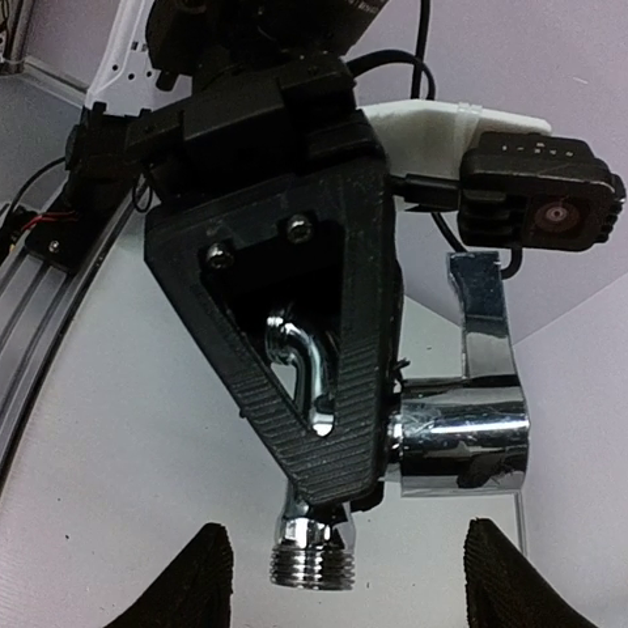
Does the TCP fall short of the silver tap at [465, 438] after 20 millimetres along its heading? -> No.
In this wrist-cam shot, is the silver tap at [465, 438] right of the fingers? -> Yes.
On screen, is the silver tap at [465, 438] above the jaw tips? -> Yes.
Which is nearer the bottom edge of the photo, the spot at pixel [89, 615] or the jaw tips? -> The spot at pixel [89, 615].
